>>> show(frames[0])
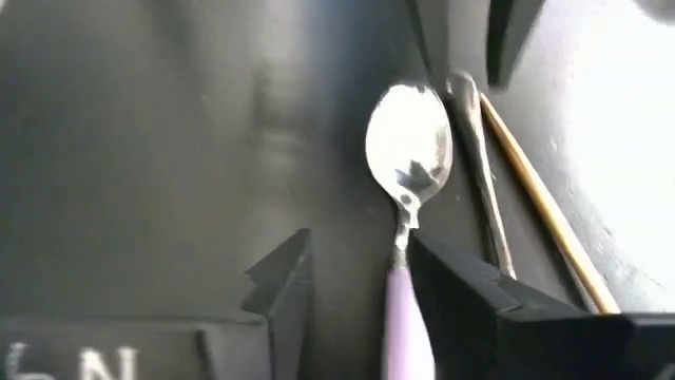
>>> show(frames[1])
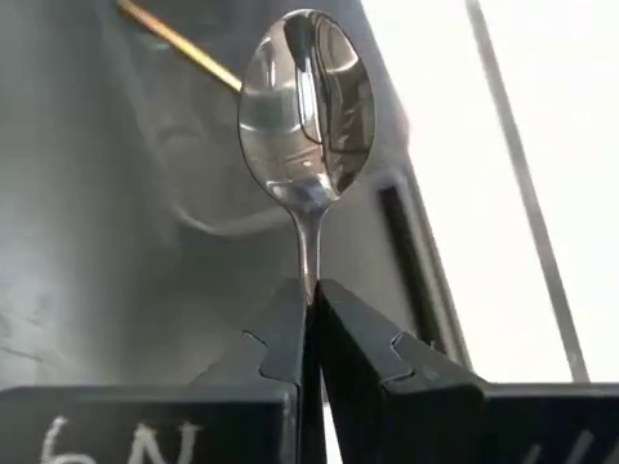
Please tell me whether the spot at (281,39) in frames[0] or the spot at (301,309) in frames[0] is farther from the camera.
It would be the spot at (281,39) in frames[0].

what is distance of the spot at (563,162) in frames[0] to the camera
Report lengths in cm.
Depth: 15.9 cm.

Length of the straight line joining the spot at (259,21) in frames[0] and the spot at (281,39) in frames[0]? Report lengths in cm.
The distance is about 1.8 cm.

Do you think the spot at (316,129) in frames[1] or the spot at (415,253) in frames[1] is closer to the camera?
The spot at (316,129) in frames[1] is nearer.

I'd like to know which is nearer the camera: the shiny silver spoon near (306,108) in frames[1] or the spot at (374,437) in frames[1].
Looks like the spot at (374,437) in frames[1].

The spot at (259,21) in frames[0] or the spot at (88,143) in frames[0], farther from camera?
Probably the spot at (259,21) in frames[0].

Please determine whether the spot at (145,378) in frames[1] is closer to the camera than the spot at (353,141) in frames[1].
no

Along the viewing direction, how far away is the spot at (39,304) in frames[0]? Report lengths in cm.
Around 11.9 cm.

